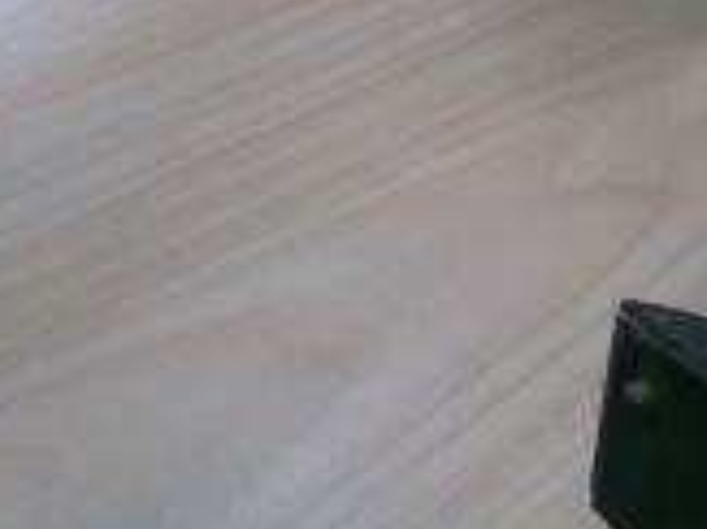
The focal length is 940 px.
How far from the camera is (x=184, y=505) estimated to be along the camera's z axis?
5.75 inches

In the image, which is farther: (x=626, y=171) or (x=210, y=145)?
(x=626, y=171)

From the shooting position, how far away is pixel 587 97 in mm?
218

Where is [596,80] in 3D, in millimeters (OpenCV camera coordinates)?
(52, -40, 222)

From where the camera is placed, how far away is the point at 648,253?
19.7cm

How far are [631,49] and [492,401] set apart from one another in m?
0.101

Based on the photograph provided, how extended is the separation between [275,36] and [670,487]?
0.145 metres

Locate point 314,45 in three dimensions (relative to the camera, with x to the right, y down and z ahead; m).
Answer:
(-0.009, -0.048, 0.210)

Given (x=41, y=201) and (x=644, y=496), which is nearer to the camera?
(x=644, y=496)

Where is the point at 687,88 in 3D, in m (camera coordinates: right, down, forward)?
(0.072, -0.039, 0.227)

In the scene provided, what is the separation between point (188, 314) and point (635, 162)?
0.102 meters

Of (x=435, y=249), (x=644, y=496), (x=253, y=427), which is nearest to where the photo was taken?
(x=644, y=496)

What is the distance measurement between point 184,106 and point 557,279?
8.1 centimetres

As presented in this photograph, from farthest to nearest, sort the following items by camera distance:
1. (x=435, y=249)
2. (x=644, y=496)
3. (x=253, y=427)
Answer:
(x=435, y=249)
(x=253, y=427)
(x=644, y=496)

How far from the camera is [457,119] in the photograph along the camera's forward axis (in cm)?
20.6

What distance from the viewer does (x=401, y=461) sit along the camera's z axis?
0.160 metres

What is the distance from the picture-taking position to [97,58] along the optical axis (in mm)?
195

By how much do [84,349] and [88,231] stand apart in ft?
0.081

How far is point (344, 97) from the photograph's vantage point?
0.203 metres

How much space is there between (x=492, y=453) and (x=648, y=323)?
7.4 centimetres

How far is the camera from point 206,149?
7.37 inches

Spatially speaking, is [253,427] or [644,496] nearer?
[644,496]

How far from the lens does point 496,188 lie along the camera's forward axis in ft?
0.649
